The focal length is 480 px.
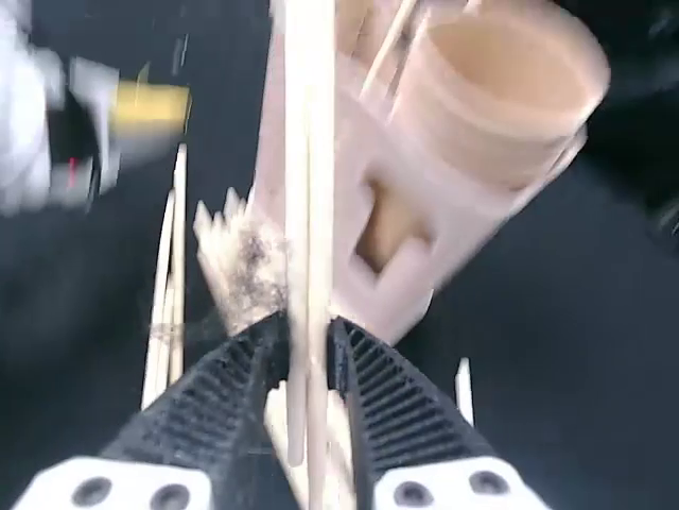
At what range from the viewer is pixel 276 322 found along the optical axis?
12.3cm

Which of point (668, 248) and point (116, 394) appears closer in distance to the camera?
point (116, 394)

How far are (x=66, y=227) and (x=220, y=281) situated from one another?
102 millimetres

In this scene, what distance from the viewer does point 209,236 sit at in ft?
1.068

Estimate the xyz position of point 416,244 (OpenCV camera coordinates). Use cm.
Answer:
(4.0, -0.1, 23.0)

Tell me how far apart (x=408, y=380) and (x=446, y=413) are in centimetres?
1.2

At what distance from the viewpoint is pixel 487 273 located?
35.6 centimetres

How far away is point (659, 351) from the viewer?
352 mm

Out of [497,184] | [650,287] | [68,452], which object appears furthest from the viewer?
[650,287]

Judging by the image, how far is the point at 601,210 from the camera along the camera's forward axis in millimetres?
407

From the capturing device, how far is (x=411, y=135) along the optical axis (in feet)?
0.631

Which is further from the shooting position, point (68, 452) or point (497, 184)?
point (68, 452)

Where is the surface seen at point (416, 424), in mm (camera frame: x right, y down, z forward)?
(16, 33, 91)

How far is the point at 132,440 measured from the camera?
8.3cm

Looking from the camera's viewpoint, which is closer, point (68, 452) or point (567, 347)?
point (68, 452)

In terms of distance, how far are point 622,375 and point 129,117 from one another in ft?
1.164

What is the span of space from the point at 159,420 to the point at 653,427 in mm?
349

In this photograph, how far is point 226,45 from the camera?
40.8cm

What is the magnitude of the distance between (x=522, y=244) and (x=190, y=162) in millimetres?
258

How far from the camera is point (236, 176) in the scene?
35.1 cm

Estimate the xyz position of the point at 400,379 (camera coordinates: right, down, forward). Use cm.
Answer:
(1.4, 2.8, 10.3)

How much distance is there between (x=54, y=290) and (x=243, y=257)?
0.113m

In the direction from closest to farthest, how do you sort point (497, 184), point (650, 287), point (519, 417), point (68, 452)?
1. point (497, 184)
2. point (68, 452)
3. point (519, 417)
4. point (650, 287)
